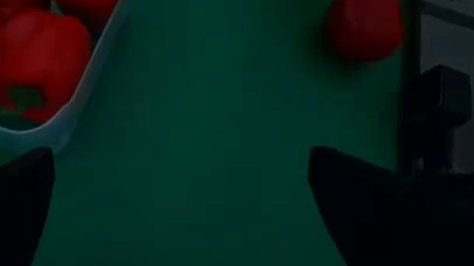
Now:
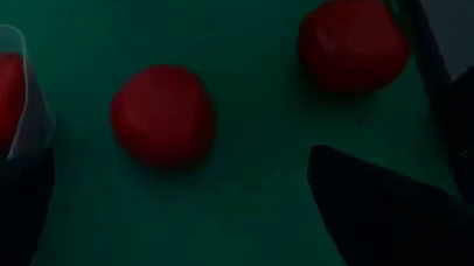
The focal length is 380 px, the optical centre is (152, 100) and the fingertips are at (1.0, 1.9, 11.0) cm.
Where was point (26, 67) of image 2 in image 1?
out of view
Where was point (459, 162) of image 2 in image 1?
[403, 128]
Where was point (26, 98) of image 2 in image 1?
out of view
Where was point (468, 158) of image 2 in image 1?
[411, 123]
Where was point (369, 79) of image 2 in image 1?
[368, 53]
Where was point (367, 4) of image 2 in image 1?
out of view
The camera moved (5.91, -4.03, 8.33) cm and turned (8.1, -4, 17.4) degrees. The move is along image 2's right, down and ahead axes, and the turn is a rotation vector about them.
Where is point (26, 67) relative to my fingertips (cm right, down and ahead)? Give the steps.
Same point in image 1: out of view, so can't triangulate
Depth by eye ≈ 23.6 cm
Right of the camera = (x − centre x) × depth / focal length = (26 − 152) × 23.6 / 380 = -7.8 cm
Down from the camera = (y − centre y) × depth / focal length = (67 − 100) × 23.6 / 380 = -2.0 cm
Offset = (right, down, depth) − fingertips = (-7.8, -2.0, 23.6) − (1.0, 1.9, 11.0) = (-8.8, -3.9, 12.6) cm
Would the fingertips close on that exact spot? no
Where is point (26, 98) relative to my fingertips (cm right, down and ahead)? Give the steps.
Same point in image 1: out of view, so can't triangulate
Depth by eye ≈ 23.6 cm
Right of the camera = (x − centre x) × depth / focal length = (26 − 152) × 23.6 / 380 = -7.8 cm
Down from the camera = (y − centre y) × depth / focal length = (98 − 100) × 23.6 / 380 = -0.1 cm
Offset = (right, down, depth) − fingertips = (-7.8, -0.1, 23.6) − (1.0, 1.9, 11.0) = (-8.8, -2.0, 12.6) cm
Would the fingertips close on that exact spot? no
